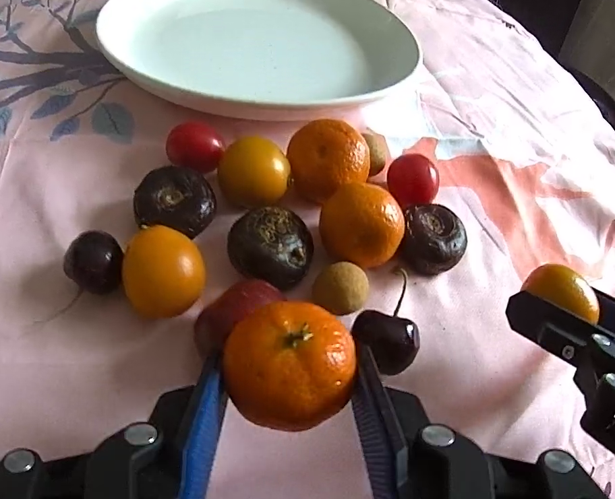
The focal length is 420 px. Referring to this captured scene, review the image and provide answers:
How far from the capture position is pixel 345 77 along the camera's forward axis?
0.969 ft

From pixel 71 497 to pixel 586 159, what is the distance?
0.425 m

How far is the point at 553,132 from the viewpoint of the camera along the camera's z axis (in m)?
0.331

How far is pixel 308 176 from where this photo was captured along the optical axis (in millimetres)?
209

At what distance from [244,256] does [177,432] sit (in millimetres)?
107

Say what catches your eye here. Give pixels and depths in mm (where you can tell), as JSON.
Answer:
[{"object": "mandarin", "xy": [289, 365], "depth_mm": 103}, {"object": "white plate", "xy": [355, 91]}]

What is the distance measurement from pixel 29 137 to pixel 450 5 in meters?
0.505

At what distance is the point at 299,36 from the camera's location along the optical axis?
0.322 meters

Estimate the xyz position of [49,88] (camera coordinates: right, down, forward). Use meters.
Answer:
(-0.187, -0.119, 0.243)

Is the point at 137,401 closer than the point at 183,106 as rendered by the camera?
Yes

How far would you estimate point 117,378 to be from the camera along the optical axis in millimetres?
152

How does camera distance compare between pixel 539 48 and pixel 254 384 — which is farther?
pixel 539 48

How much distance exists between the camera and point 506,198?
25.9cm

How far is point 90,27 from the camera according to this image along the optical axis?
297 millimetres

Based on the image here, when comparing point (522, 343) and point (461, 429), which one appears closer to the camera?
point (461, 429)

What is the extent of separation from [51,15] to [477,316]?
0.449m

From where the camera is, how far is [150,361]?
160mm

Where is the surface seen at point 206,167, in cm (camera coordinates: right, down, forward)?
(-5.3, -4.4, 21.2)
